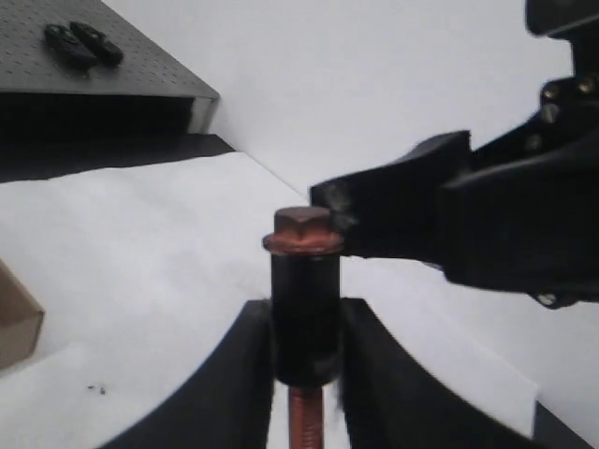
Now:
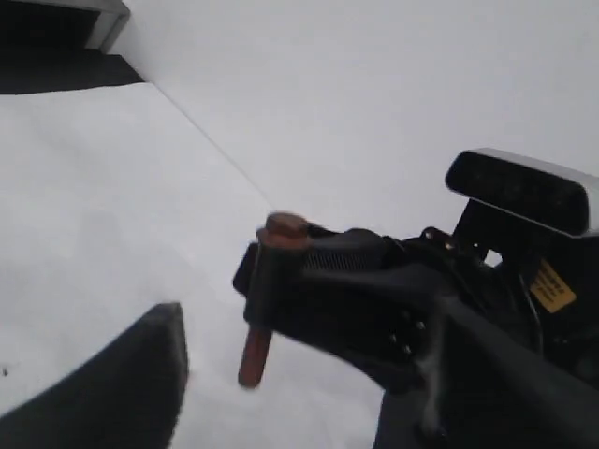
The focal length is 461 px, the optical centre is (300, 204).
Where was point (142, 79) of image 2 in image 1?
[234, 150]
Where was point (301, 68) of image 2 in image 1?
[373, 105]
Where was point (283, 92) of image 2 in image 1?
[359, 131]
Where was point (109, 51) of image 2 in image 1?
[205, 132]
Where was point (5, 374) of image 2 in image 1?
[102, 393]
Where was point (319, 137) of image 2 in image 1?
hidden
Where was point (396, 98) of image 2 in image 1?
[474, 110]
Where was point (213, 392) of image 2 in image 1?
hidden
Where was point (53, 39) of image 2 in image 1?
[158, 126]
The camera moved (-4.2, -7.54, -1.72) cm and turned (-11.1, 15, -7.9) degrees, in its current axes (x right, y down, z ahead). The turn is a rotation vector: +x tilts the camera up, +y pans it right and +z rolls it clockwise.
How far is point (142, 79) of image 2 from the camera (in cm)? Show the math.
In image 1: (234, 150)
Lens distortion: small
With the camera's turn undone = (234, 150) rotated by (11.1, -15, 7.9) degrees = (113, 29)
Disparity in y = 29 - 79 = -50 px
Pixels from centre = 29 - 204 = -175 px
Depth = (focal length * move down - pixels from centre * move ahead) / disparity = (461 * (-7.54) - (-175) * (-1.72)) / (-50) = (-3475.94 - 301) / (-50) = -3776.94 / (-50) = 75.5 cm
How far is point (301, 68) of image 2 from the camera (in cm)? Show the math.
In image 1: (373, 105)
Lens distortion: small
With the camera's turn undone = (373, 105) rotated by (11.1, -15, 7.9) degrees = (272, 11)
Disparity in y = 11 - 68 = -57 px
Pixels from centre = 11 - 204 = -193 px
Depth = (focal length * move down - pixels from centre * move ahead) / disparity = (461 * (-7.54) - (-193) * (-1.72)) / (-57) = (-3475.94 - 331.96) / (-57) = -3807.9 / (-57) = 66.8 cm
